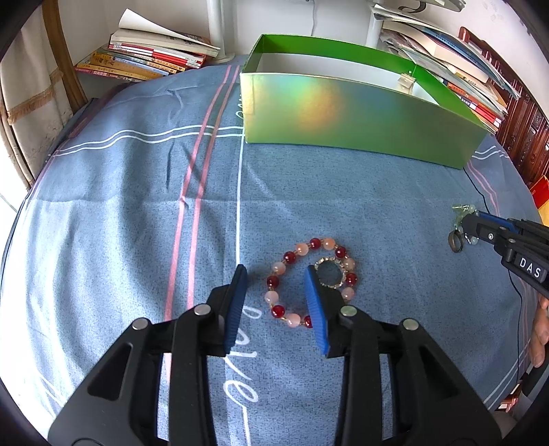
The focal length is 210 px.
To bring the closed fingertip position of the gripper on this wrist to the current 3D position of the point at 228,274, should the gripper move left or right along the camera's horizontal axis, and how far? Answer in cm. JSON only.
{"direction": "left", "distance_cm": 2.9}

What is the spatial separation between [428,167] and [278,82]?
0.601 feet

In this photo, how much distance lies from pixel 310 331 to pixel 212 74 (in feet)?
1.21

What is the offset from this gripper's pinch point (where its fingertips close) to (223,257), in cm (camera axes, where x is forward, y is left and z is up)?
(0.3, 3.3, 0.8)

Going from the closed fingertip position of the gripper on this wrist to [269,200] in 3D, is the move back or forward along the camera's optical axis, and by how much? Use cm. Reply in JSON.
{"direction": "forward", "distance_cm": 2.7}

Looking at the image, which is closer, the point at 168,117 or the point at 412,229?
the point at 412,229

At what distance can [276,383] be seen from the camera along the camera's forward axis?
93 millimetres

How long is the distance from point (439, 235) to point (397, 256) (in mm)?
56

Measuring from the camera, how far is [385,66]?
9.94 inches

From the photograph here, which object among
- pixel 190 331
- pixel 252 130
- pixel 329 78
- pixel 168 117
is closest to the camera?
pixel 190 331

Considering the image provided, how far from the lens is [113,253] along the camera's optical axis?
12.9cm

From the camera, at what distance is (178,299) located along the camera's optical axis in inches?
4.59

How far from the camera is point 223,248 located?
0.14m

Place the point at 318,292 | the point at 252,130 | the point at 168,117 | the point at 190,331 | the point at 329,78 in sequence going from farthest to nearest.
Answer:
the point at 168,117 > the point at 252,130 > the point at 329,78 > the point at 318,292 > the point at 190,331

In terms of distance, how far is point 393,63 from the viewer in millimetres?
243

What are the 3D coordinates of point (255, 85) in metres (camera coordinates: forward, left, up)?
(0.138, 0.014, 0.100)

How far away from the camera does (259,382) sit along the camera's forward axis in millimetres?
93

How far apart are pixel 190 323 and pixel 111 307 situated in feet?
0.33

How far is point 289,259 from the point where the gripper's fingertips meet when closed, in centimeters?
1.3

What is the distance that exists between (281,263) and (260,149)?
0.363ft

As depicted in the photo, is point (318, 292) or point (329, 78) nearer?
point (318, 292)

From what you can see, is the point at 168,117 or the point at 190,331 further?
the point at 168,117

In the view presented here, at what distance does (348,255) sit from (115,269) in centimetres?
17.2

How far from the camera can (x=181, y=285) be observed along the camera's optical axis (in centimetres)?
12.2

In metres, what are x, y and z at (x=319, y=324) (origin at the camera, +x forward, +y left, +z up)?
(0.077, -0.018, -0.044)

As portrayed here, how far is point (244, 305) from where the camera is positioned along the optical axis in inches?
4.63

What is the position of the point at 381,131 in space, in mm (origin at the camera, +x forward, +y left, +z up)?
(166, -100, 79)
